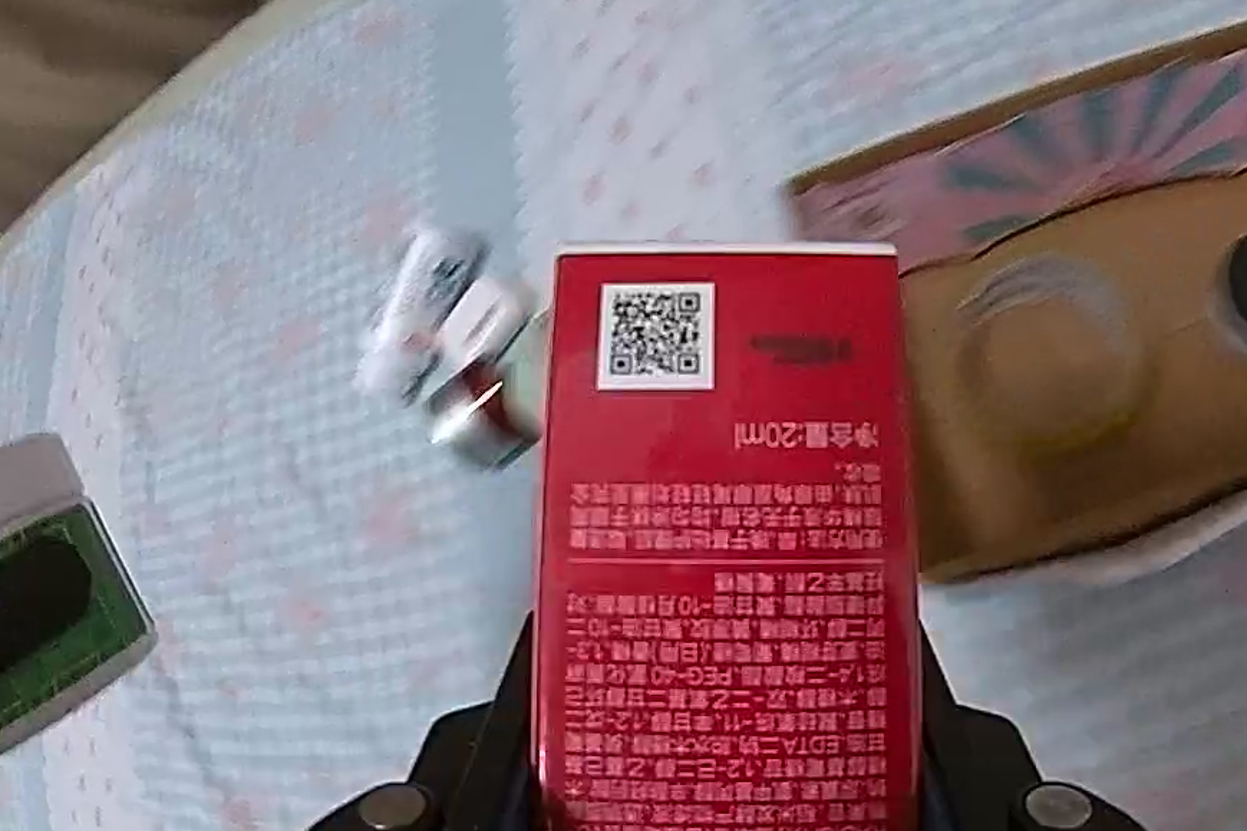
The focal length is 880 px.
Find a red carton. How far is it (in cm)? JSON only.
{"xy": [726, 728], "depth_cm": 8.2}
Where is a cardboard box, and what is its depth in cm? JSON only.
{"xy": [1020, 475], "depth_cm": 37.3}
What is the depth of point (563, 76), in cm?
55.0
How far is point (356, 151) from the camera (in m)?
0.609
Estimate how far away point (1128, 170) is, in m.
0.367
